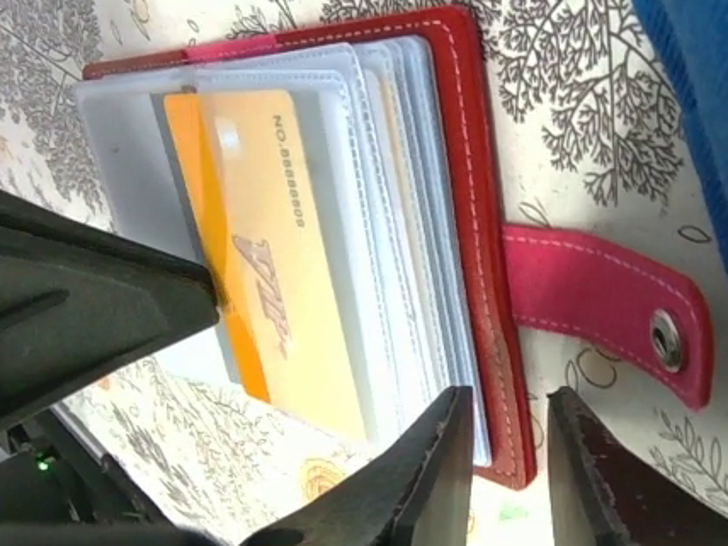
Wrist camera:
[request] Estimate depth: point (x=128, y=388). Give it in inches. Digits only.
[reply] 13.6
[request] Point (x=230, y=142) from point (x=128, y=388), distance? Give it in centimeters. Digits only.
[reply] 19.3
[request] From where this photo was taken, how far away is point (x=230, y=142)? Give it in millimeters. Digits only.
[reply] 184
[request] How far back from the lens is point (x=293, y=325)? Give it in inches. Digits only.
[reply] 7.5
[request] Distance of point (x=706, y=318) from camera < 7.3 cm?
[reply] no
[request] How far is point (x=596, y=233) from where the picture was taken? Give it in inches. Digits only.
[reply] 5.1
